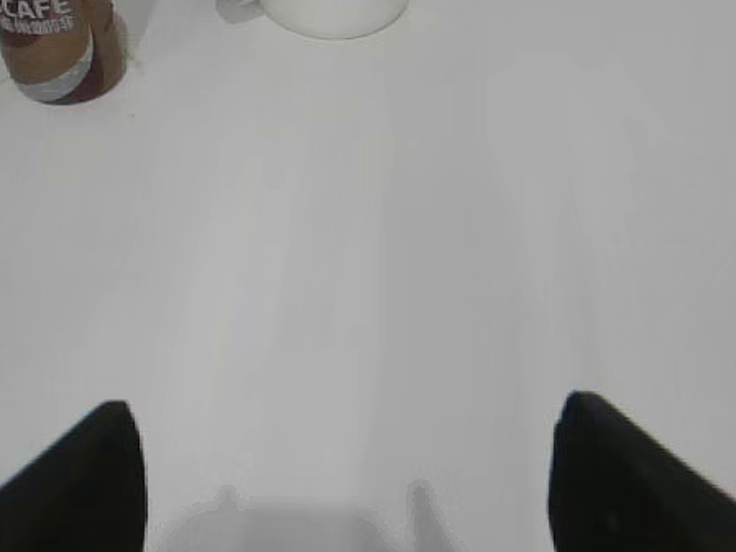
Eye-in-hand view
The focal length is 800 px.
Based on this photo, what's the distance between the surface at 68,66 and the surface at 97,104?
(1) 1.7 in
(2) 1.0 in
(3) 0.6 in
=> 2
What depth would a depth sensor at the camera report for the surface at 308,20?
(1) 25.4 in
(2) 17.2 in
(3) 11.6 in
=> 2
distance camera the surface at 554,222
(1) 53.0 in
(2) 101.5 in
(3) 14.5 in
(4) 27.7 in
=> 3
